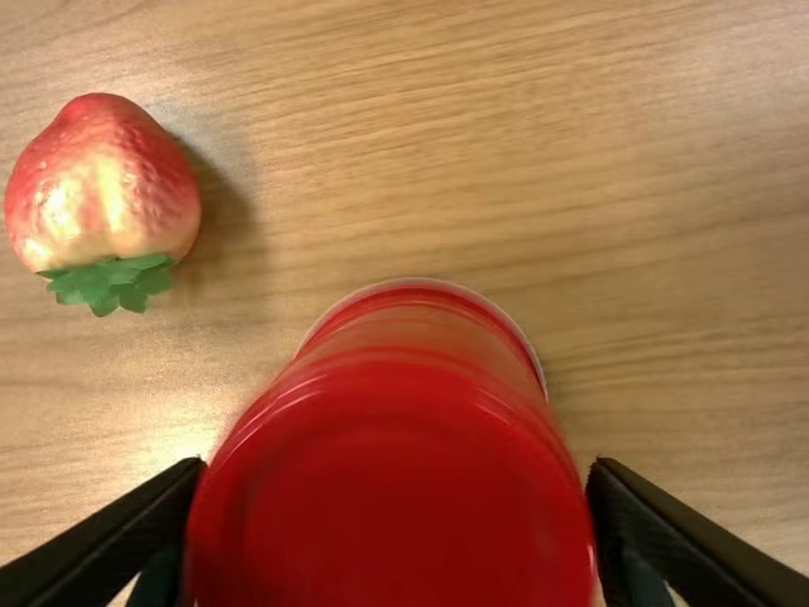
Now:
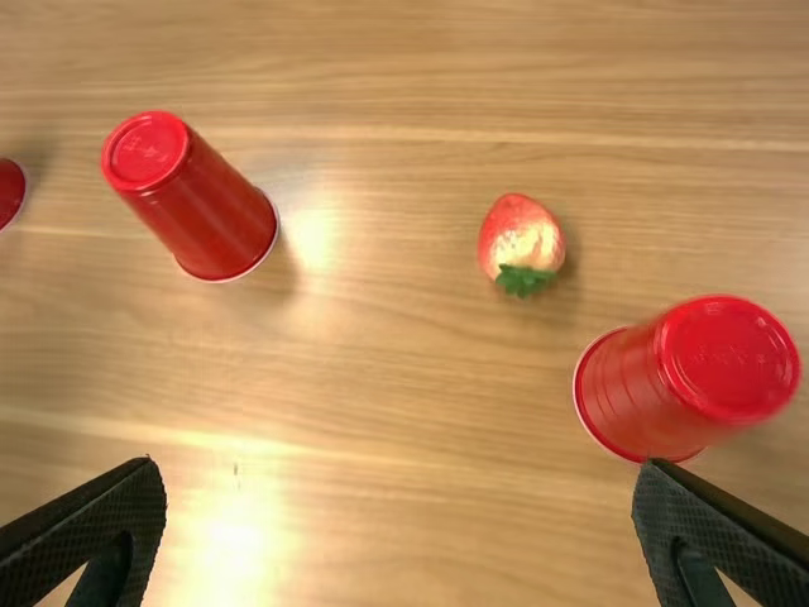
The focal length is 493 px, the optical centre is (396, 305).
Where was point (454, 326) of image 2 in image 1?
[66, 379]
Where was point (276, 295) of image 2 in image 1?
out of view
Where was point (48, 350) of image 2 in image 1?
out of view
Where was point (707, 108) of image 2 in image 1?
out of view
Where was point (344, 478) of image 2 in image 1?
out of view
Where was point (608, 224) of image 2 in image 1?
[295, 107]
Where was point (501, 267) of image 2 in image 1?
[44, 274]
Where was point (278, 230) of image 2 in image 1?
out of view
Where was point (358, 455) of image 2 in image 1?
out of view
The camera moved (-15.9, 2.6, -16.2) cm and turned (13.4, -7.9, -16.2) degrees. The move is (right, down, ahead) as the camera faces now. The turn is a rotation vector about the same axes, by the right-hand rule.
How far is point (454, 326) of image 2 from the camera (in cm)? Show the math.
Match in image 1: (66, 379)
Lens distortion: small
With the camera's turn undone = (66, 379) rotated by (-13.4, 7.9, 16.2) degrees = (123, 406)
Disparity in x = 123 − 454 = -331 px
Pixels from centre = 123 − 396 = -273 px
Depth = (focal length × move right − pixels from centre × move ahead) / disparity = (493 × (-15.9) − (-273) × (-16.2)) / (-331) = (-7838.7 − 4422.6) / (-331) = -12261.3 / (-331) = 37.0 cm
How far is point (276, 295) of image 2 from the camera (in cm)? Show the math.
Match in image 1: out of view, so can't triangulate
Estimated depth ≈ 39.6 cm
